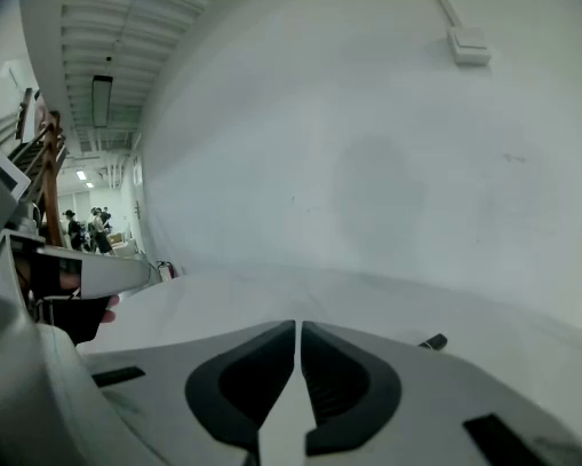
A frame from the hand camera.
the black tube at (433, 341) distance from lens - 177 millimetres.
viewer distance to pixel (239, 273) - 513 millimetres.
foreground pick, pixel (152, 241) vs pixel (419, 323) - Pixel (419, 323).
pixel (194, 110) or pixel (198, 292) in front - Pixel (198, 292).
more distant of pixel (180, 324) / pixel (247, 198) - Pixel (247, 198).
